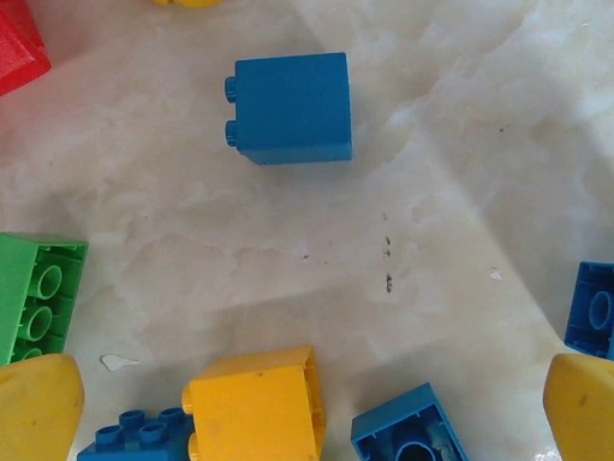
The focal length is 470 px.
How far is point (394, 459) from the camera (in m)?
0.155
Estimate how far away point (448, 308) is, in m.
0.178
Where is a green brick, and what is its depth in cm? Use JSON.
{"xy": [17, 303], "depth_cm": 16.3}
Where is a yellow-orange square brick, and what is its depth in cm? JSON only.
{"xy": [254, 409], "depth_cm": 15.1}
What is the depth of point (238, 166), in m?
0.192
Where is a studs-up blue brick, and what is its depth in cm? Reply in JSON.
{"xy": [131, 448], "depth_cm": 15.7}
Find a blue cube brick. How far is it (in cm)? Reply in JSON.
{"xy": [290, 108], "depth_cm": 15.9}
